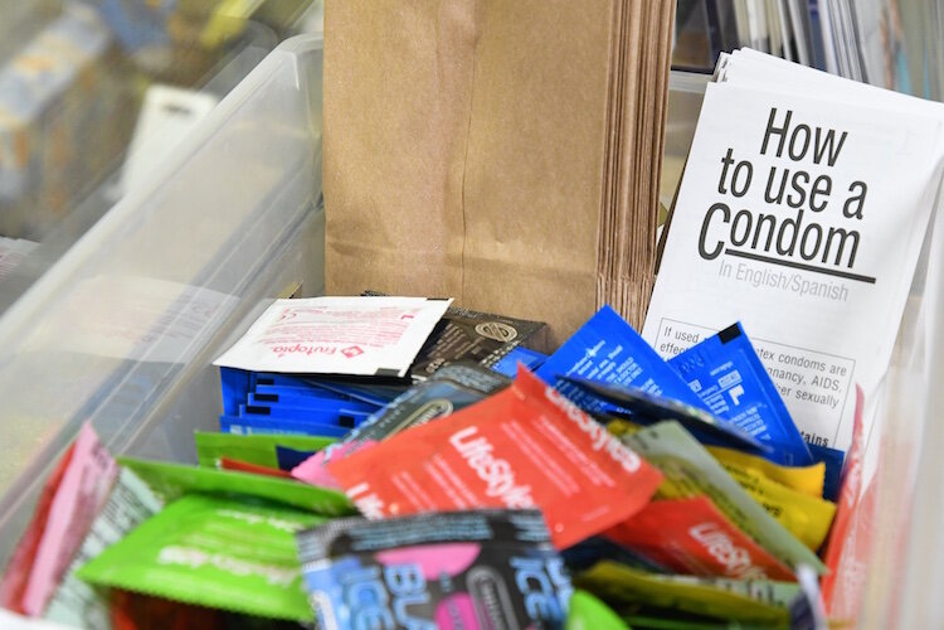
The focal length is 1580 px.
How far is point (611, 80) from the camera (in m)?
0.471
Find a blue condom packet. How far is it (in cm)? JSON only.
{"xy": [612, 364], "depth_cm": 45.1}
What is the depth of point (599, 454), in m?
0.377
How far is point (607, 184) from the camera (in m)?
0.483
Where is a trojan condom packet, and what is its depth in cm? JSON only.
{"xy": [470, 339], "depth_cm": 47.0}
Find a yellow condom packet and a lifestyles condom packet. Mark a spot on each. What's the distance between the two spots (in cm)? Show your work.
Yellow condom packet: pixel (691, 594), depth ≈ 36.0 cm
Lifestyles condom packet: pixel (506, 465), depth ≈ 38.2 cm
Difference in the image plane ≈ 5.0 cm
Depth difference = 38.2 − 36.0 = 2.2 cm
Straight-line distance = √(difference in the image plane² + depth difference²) = √(5.0² + 2.2²) = 5.5 cm
